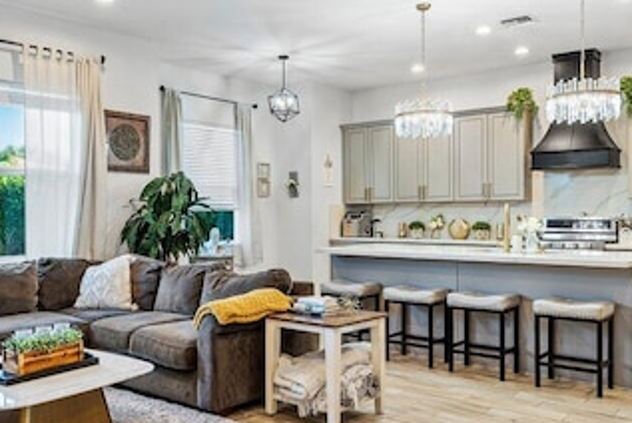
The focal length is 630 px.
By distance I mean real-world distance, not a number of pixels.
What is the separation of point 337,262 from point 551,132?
2.83 m

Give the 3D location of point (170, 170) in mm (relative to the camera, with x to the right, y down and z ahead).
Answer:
(-1509, -416, 6437)

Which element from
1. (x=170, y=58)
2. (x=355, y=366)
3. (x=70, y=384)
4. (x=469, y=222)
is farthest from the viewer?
(x=469, y=222)

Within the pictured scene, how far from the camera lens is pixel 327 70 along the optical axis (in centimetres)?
760

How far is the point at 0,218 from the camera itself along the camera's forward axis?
517 centimetres

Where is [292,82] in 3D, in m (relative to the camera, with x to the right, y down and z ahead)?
(-0.32, -1.58, 7.94)

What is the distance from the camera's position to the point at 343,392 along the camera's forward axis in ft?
12.2

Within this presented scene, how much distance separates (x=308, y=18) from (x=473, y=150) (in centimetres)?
304

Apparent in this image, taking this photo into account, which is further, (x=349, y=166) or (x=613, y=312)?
(x=349, y=166)

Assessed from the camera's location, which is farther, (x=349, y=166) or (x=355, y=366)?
(x=349, y=166)

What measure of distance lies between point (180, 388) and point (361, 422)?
114cm

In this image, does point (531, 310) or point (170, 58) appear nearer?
point (531, 310)

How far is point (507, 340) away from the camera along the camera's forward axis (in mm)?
5201

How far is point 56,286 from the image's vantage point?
4945 millimetres

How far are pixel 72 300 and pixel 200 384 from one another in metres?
1.82

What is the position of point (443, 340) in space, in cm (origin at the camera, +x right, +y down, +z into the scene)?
(103, 107, 531)

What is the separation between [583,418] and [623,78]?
13.6 feet

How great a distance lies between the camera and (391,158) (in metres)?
8.33

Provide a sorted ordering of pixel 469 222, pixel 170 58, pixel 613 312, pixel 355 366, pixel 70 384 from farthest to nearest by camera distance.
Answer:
pixel 469 222
pixel 170 58
pixel 613 312
pixel 355 366
pixel 70 384

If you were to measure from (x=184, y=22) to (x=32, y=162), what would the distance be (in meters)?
1.81

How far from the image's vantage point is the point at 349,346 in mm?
4051

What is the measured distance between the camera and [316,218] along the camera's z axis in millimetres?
8022

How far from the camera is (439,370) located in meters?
5.13
